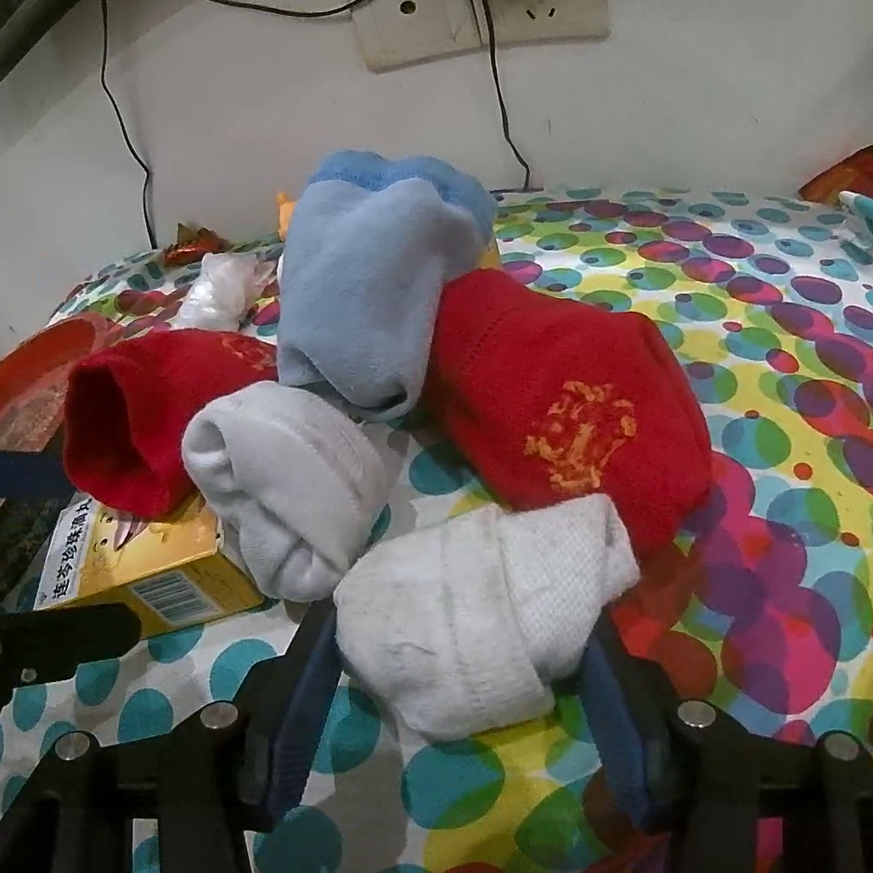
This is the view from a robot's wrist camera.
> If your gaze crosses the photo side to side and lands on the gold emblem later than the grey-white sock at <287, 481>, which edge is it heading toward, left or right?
Right.
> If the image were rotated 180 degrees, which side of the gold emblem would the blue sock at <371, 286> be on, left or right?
Right.
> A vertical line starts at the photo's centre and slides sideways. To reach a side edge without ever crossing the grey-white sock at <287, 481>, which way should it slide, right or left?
Right.
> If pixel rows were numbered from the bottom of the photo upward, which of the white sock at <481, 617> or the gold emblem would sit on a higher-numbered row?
The gold emblem.
